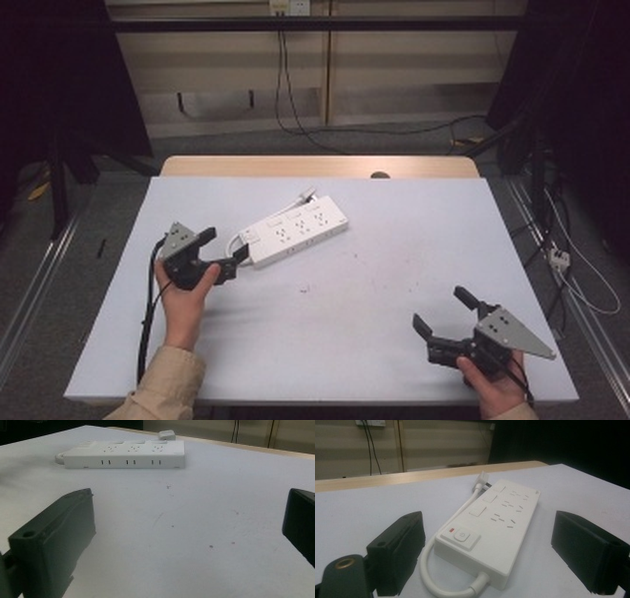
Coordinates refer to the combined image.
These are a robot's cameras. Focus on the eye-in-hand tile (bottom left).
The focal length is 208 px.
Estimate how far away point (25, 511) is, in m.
0.249
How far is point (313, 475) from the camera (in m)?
0.319
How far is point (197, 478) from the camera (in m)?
0.320
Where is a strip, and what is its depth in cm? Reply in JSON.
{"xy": [124, 454], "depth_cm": 35.3}
